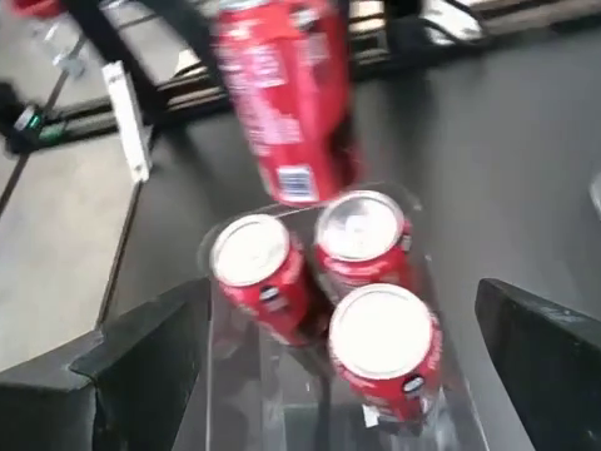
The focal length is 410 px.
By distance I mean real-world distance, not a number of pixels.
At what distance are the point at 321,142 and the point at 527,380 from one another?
180 mm

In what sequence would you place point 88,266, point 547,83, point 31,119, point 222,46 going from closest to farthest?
1. point 222,46
2. point 547,83
3. point 88,266
4. point 31,119

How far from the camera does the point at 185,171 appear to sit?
0.54 meters

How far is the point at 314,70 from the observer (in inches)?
8.49

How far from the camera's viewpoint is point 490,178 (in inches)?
15.70

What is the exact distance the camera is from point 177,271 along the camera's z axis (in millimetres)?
450

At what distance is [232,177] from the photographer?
0.51 meters

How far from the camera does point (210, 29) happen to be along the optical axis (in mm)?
217

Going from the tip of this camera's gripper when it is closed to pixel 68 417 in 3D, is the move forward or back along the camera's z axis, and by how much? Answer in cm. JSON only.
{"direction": "back", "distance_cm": 5.7}

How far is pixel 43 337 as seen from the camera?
45.4 centimetres

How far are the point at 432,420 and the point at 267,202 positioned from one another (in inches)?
10.85

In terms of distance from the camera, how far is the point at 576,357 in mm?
71

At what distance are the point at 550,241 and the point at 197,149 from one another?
42.8cm

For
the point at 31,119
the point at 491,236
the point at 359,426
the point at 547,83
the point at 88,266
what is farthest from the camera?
the point at 31,119

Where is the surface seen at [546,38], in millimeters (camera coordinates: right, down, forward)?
(294, -224, 480)

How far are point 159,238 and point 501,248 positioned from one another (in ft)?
1.21

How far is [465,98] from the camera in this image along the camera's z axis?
465 mm

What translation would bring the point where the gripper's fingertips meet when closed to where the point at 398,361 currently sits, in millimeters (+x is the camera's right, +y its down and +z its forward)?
(39, 51, 101)

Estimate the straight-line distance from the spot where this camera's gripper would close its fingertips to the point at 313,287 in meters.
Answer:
0.20

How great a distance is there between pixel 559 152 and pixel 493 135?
0.207 feet

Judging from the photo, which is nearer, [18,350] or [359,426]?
[359,426]

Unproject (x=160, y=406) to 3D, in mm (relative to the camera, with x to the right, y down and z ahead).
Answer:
(-27, 35, 78)

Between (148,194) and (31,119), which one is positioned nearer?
(148,194)

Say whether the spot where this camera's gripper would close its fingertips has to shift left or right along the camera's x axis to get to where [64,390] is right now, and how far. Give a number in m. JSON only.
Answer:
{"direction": "left", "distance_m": 0.043}

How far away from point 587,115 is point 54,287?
2.039 feet

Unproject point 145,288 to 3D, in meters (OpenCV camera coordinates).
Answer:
(-0.170, 0.070, 0.450)
